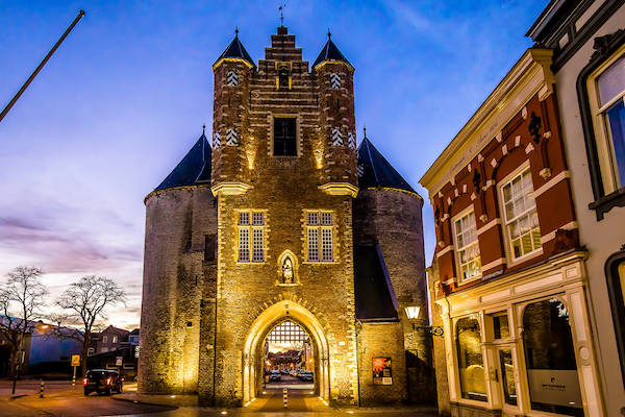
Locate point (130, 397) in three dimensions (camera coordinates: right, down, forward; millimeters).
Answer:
(-10188, 10597, 30641)

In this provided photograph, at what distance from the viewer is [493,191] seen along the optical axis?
559 inches

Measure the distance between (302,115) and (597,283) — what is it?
20.6 m

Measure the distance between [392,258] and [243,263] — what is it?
1001cm

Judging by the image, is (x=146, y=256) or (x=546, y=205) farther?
(x=146, y=256)

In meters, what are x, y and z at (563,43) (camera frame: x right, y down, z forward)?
(5.08, -3.35, 11.08)

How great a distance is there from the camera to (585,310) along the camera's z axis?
1016cm

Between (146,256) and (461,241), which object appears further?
(146,256)

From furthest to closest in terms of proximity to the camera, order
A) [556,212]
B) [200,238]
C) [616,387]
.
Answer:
[200,238], [556,212], [616,387]

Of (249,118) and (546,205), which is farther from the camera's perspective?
(249,118)

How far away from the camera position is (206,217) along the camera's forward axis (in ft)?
108

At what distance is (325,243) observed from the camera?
27.0 m

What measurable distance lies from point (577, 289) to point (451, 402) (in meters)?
7.90

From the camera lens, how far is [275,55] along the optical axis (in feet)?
97.0

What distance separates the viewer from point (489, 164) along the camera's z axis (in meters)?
14.5

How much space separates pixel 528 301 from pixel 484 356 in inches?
114

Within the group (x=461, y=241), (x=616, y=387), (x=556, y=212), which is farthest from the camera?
(x=461, y=241)

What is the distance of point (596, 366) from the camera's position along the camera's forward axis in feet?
32.5

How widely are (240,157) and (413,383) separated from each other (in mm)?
13796

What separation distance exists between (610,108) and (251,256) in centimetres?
1910

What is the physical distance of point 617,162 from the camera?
31.1 ft

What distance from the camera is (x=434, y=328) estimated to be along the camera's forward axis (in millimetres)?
17953

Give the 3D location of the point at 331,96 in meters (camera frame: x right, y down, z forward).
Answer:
(1.00, -5.83, 28.47)
